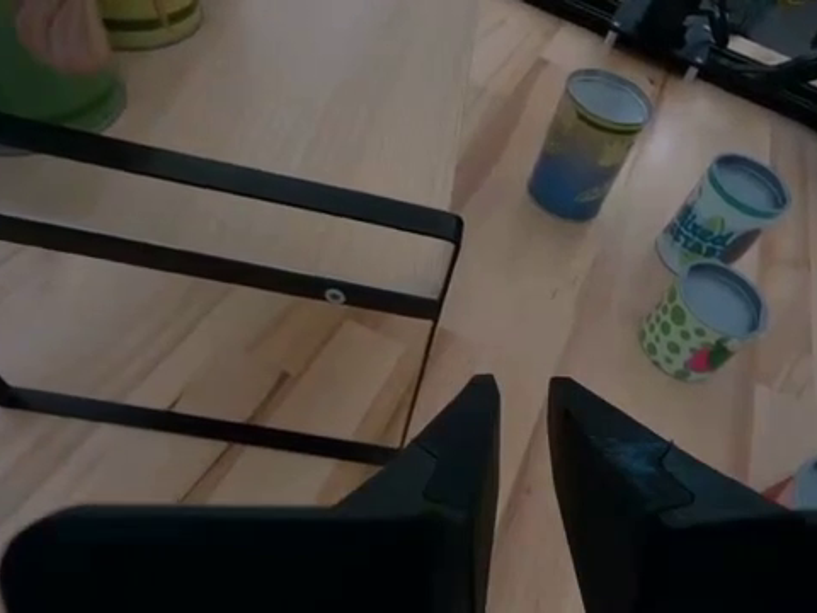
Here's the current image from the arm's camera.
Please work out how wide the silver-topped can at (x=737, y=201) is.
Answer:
5.9 centimeters
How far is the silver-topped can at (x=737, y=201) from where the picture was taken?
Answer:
38.9 centimeters
